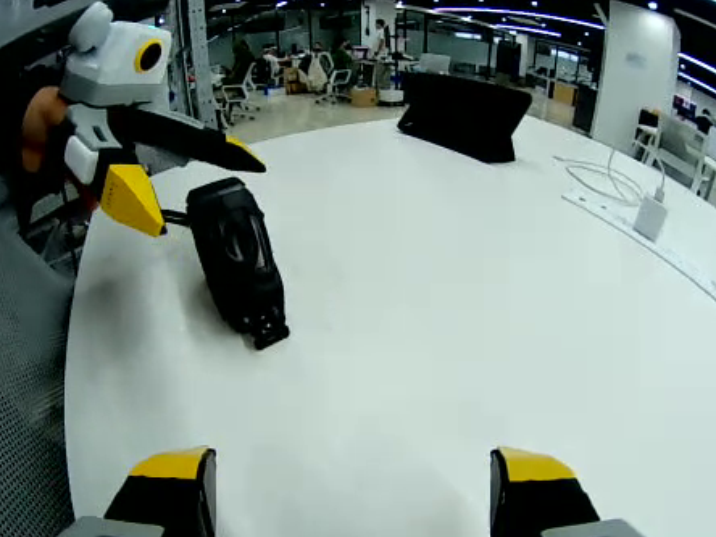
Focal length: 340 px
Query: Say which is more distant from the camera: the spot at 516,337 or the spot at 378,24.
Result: The spot at 378,24
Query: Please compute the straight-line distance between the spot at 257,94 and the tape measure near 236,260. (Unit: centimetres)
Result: Roughly 596.8 centimetres
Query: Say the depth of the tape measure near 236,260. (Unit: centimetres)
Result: Roughly 19.0 centimetres
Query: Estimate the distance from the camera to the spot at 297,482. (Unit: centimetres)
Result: Roughly 13.6 centimetres
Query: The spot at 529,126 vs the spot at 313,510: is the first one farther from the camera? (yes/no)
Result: Yes
